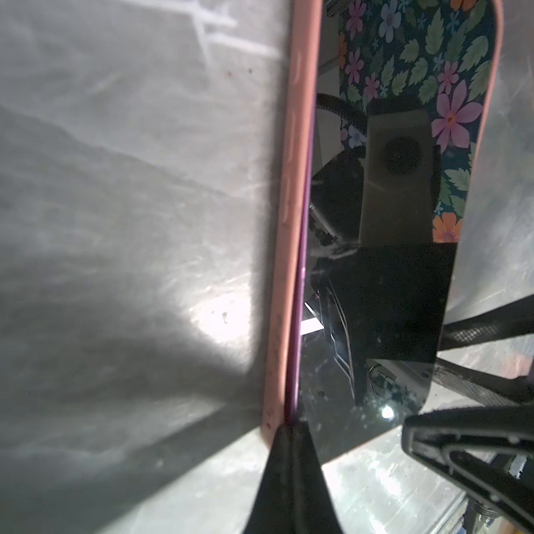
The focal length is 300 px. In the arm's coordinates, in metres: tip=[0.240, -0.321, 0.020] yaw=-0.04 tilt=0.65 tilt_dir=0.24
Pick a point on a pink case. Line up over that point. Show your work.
Pink case: pixel (288, 232)
Spot straight below the gripper: (273, 418)
Gap right in the picture ≈ 0.002 m
Gap up in the picture ≈ 0.061 m
Picture right, in the arm's axes = (cos(yaw), sin(yaw)) = (cos(-0.04), sin(-0.04)) = (0.999, -0.040)
Picture up, in the arm's axes = (-sin(yaw), cos(yaw)) = (0.040, 0.999)
Move = gap right * picture right + gap up * picture up = 0.002 * (0.999, -0.040) + 0.061 * (0.040, 0.999) = (0.004, 0.061) m
New position = tip + move = (0.240, -0.321) + (0.004, 0.061) = (0.244, -0.260) m
Length of the move = sqrt(0.004^2 + 0.061^2) = 0.061 m
Already lined up (within 0.02 m)? 0.061 >= 0.02, so no
